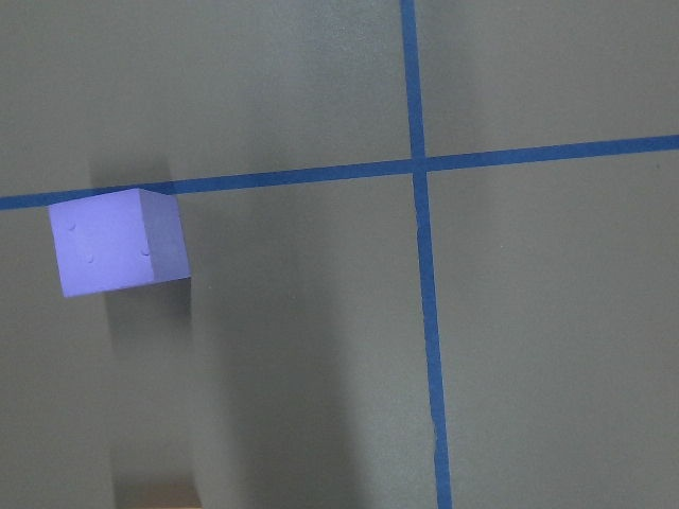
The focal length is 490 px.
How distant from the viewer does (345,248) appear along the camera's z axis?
14.23 inches

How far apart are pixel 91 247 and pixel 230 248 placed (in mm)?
94

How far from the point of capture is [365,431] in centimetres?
36.1

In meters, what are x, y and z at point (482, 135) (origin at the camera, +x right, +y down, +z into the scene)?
(0.103, -0.085, 0.354)

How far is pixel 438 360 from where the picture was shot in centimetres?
35.7

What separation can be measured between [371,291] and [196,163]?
163 mm

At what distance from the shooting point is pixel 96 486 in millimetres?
376

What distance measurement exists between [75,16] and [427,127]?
0.927 ft

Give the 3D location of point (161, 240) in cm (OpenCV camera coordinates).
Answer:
(-12.0, -0.8, 33.0)

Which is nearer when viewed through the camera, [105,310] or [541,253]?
[541,253]

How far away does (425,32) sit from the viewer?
0.356 metres

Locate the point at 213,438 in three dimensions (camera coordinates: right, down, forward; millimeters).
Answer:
(-95, 140, 369)

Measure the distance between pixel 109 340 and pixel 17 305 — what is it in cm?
7.9

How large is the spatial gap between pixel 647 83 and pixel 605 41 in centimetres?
4.2

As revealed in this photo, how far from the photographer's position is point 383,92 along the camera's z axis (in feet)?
1.176

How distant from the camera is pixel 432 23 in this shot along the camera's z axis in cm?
35.6

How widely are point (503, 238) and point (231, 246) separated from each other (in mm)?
200

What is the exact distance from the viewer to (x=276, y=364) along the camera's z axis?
14.39 inches

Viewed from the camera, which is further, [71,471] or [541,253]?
[71,471]

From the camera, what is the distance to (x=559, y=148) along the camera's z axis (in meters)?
0.349
